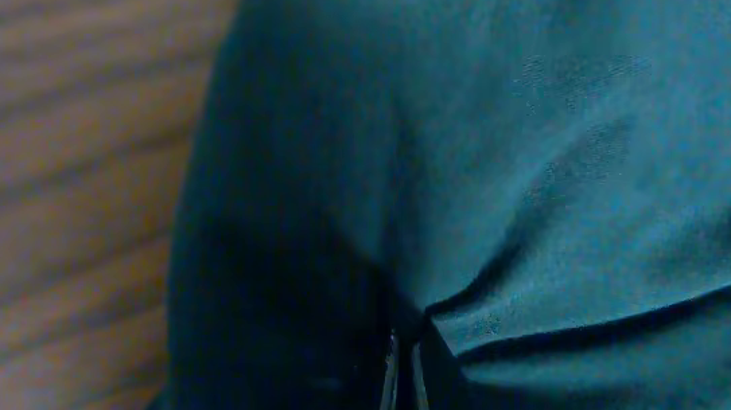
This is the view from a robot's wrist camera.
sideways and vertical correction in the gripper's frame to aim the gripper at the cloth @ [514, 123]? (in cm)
right by 3.0 centimeters, up by 3.9 centimeters

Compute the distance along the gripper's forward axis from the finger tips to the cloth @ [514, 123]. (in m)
around 0.034 meters

